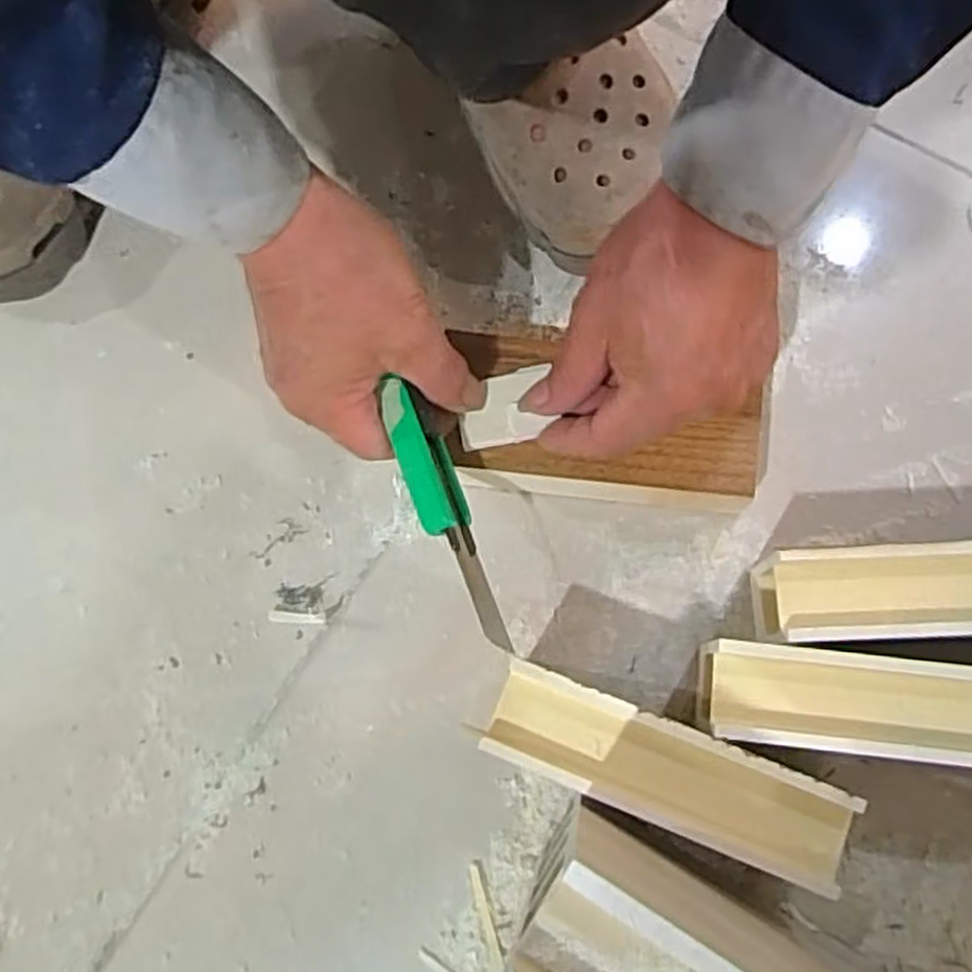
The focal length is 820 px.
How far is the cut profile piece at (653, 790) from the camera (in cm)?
34.6
